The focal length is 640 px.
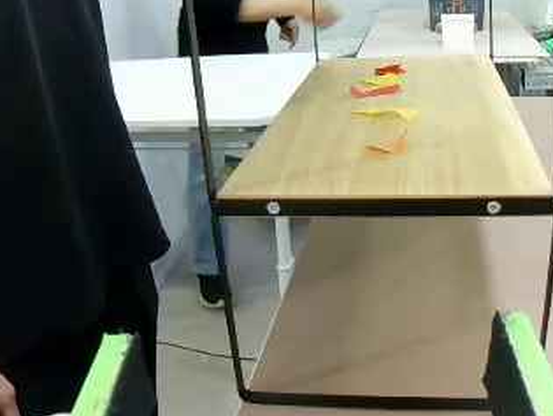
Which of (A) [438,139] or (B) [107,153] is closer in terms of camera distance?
(A) [438,139]

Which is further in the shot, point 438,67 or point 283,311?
point 438,67

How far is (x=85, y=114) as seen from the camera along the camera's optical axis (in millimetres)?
592

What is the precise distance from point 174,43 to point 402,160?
236.5 cm

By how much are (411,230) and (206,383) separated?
4.228 ft

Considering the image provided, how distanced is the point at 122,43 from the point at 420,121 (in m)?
1.91

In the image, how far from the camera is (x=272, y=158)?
42.7cm

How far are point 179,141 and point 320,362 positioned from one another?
0.79 metres

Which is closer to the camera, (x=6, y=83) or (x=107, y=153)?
(x=6, y=83)

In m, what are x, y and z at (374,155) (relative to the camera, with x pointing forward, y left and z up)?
(0.420, -0.066, 0.035)

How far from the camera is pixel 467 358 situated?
0.46 metres

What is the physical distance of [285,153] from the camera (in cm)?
43.5

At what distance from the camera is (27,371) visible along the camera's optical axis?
57.0 centimetres

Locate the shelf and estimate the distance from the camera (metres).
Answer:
(381, 141), 0.443 metres

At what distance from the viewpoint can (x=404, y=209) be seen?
359 mm

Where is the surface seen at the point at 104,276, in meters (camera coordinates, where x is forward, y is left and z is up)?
(0.625, 0.173, -0.071)

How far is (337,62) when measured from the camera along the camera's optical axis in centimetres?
68.8

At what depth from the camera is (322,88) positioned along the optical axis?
0.60m
